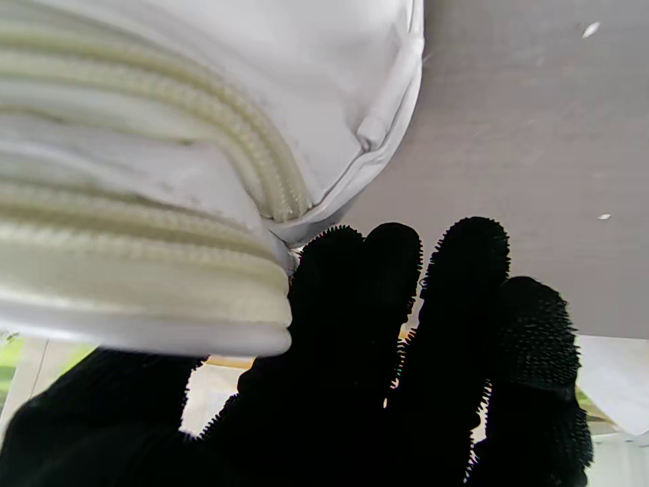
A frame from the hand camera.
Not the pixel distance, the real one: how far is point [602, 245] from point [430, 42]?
Roughly 19.1 cm

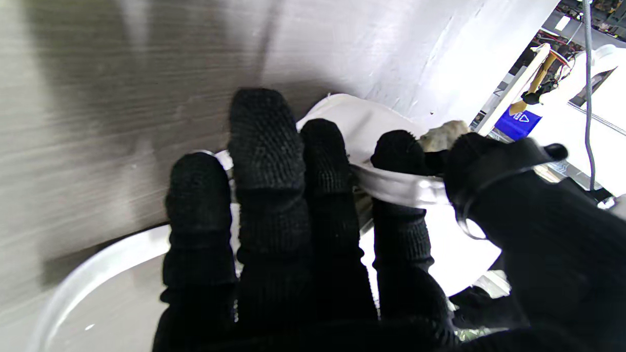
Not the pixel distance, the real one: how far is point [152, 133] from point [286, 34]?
Roughly 6.6 cm

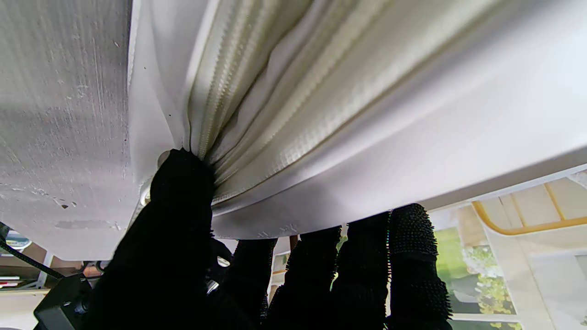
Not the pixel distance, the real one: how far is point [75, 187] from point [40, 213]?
Roughly 9.7 cm

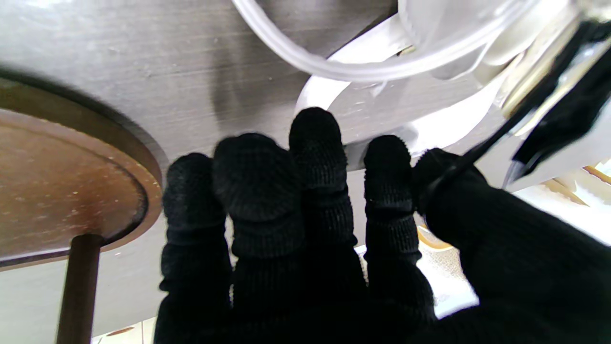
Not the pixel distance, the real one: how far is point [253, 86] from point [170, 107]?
Roughly 3.9 cm

